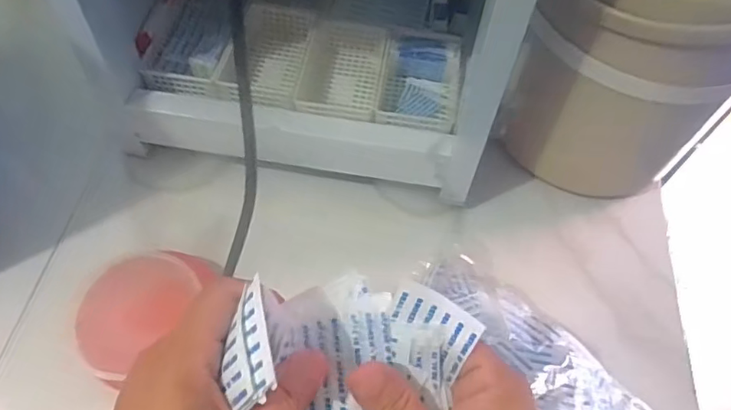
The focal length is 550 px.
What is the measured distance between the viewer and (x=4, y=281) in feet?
1.650

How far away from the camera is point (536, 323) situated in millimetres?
479

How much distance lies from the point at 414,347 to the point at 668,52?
317mm

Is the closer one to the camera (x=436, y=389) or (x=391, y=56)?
(x=436, y=389)

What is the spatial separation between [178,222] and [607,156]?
1.449 feet

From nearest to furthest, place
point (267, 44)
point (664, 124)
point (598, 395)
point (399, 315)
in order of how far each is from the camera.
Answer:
point (399, 315) < point (598, 395) < point (664, 124) < point (267, 44)

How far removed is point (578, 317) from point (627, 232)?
0.391ft

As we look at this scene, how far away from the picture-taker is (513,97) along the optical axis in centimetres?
54.8

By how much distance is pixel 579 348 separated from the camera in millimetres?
488

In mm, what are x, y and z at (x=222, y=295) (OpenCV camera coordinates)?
(-67, 43, 261)

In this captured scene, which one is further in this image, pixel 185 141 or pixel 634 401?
pixel 185 141

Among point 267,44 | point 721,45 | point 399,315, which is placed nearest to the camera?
point 399,315

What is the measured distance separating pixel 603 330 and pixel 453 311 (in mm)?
300

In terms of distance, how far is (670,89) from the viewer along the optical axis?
17.70 inches

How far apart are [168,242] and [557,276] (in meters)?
0.382

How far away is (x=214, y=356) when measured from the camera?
0.836ft

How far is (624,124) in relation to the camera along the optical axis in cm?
55.2

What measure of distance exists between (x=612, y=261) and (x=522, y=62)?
0.693ft

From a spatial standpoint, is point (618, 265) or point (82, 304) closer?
point (82, 304)

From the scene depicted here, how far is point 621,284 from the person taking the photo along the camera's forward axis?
527mm

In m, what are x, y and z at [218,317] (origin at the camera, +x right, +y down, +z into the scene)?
(-0.068, 0.053, 0.258)

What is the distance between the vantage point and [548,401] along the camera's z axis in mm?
429

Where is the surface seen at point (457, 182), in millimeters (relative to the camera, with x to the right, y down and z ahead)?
(88, -22, 530)
